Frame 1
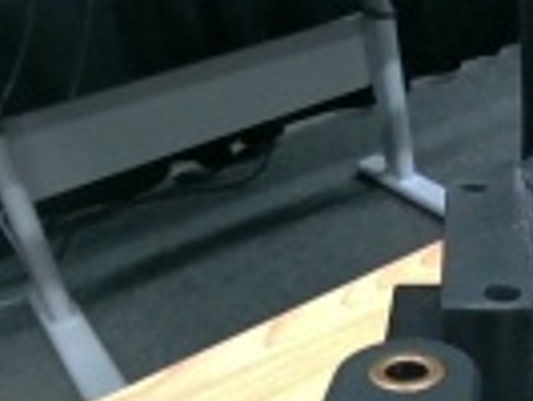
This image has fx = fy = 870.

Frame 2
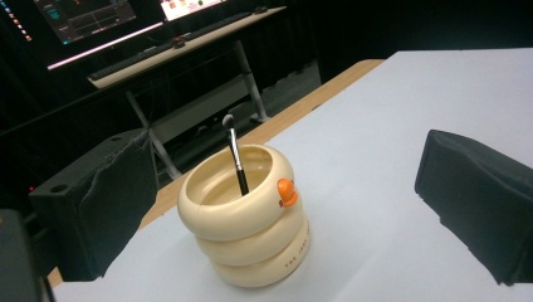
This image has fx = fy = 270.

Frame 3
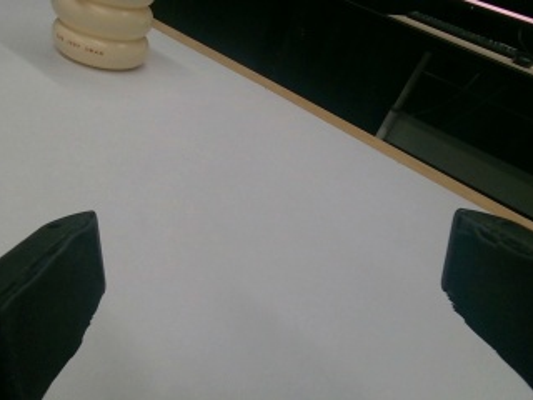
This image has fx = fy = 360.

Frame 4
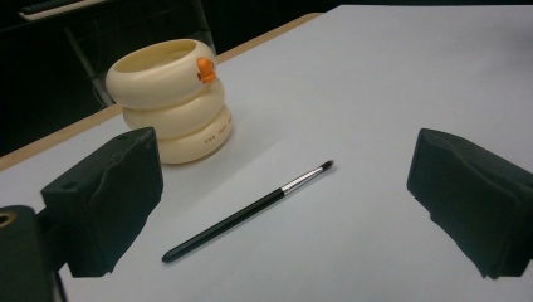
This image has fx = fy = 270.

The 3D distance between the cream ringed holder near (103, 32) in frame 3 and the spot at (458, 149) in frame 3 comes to 166 cm.
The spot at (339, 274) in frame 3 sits 25 cm from the camera.
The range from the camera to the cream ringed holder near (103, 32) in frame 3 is 36 cm.
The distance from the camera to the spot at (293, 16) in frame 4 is 152 cm.
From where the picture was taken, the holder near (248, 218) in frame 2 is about 20 cm away.
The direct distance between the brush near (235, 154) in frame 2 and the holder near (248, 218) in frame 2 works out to 7 cm.
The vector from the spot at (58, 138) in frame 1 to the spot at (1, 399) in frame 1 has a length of 46 cm.
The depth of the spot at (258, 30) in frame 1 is 191 cm.
